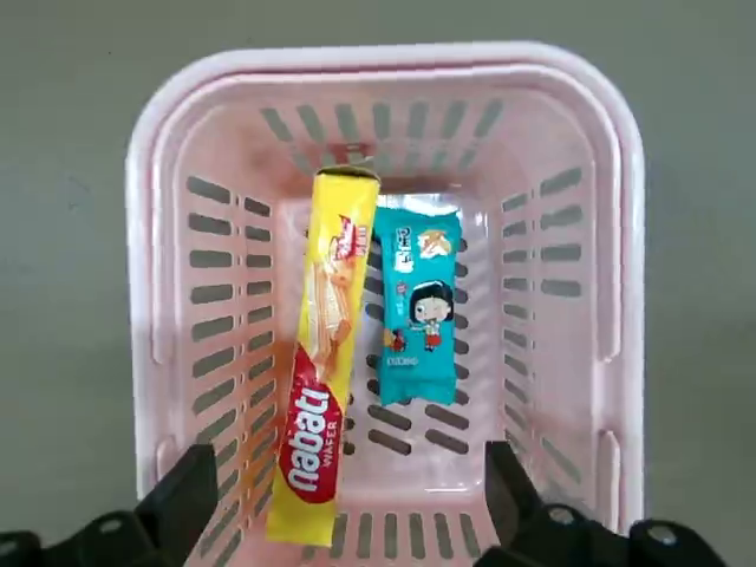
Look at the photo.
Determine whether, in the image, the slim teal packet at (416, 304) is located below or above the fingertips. The slim teal packet at (416, 304) appears above the fingertips in the image.
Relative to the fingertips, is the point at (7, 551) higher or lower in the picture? In the picture, the point at (7, 551) appears lower than the fingertips.
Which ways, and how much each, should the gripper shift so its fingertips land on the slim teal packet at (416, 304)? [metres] The fingertips need to go 0.031 m to the right, 0.027 m up and 0.139 m forward.
